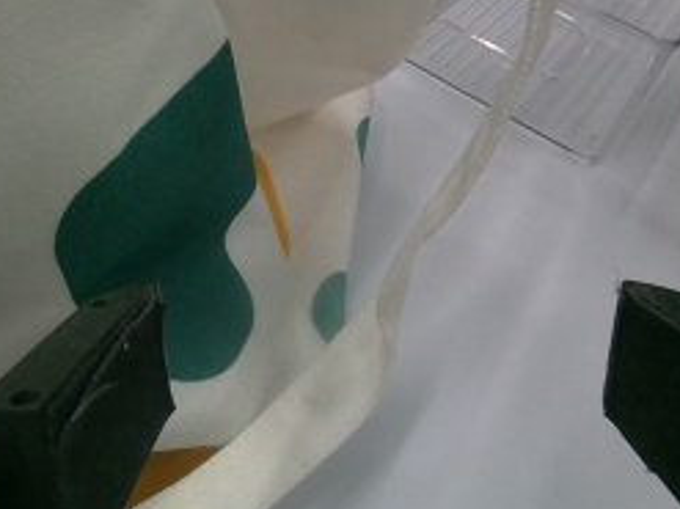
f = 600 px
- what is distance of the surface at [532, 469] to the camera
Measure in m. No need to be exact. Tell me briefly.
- The camera sees the surface at [532, 469] at a depth of 0.22 m.
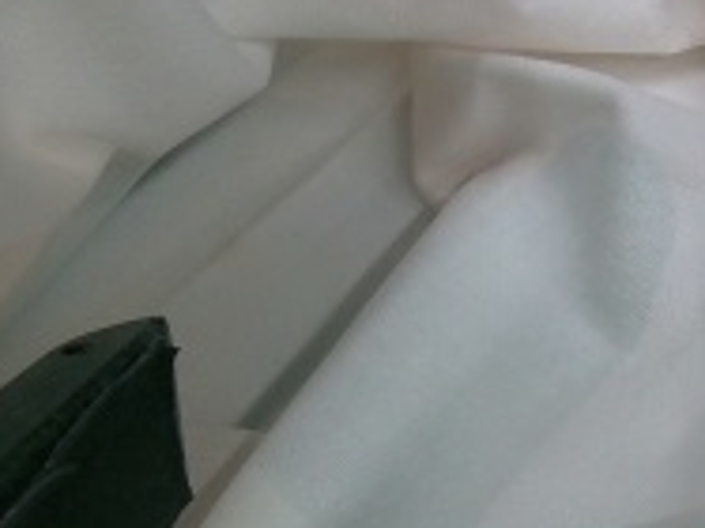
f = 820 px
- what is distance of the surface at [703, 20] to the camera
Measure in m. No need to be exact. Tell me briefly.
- The camera sees the surface at [703, 20] at a depth of 0.22 m.
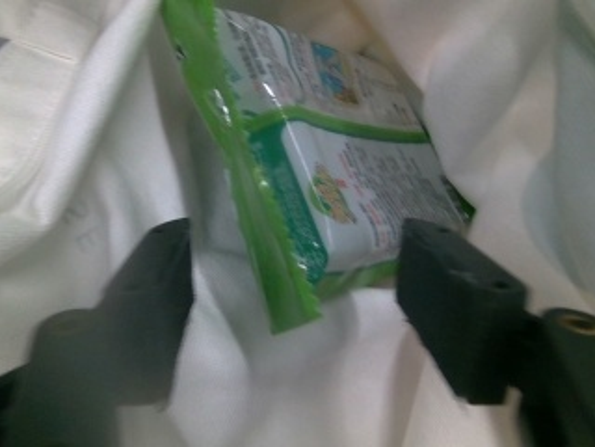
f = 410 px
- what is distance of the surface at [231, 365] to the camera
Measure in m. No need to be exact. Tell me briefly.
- The camera sees the surface at [231, 365] at a depth of 0.11 m.
